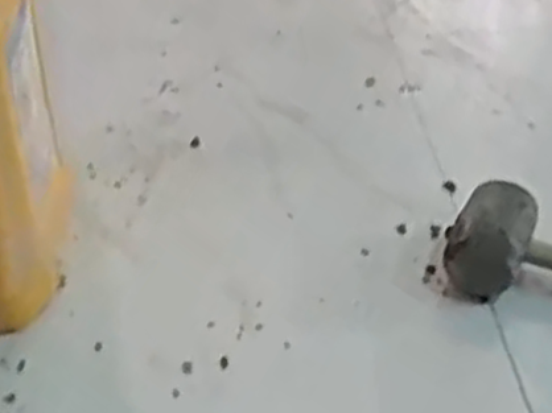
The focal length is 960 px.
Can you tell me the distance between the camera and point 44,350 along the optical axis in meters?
0.737

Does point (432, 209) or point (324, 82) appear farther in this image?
point (324, 82)

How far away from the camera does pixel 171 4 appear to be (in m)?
1.247

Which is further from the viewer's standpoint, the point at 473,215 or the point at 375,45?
the point at 375,45

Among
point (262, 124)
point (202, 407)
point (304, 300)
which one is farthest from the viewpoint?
point (262, 124)

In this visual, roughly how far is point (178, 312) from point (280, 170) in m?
0.229

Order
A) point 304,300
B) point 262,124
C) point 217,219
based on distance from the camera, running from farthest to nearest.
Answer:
point 262,124
point 217,219
point 304,300

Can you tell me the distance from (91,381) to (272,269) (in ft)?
0.601

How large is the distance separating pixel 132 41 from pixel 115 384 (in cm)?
60.6

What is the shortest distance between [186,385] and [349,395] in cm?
12.1

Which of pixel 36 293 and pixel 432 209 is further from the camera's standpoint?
pixel 432 209

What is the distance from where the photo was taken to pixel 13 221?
713 millimetres

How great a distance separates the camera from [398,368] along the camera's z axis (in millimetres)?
744

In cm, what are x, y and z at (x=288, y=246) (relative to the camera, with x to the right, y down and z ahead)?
(1.1, 3.4, 84.3)

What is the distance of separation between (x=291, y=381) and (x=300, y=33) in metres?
0.530

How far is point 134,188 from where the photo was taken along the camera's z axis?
0.903m

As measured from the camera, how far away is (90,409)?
697 mm

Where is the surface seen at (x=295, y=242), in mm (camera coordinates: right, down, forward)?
(17, 31, 848)

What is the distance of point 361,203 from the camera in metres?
0.896

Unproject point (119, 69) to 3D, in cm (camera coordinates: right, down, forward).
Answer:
(-18.9, -16.6, 115.4)

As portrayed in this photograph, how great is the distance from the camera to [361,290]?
0.791 metres

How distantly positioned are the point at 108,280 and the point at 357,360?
0.215 meters

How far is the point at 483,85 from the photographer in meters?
1.067
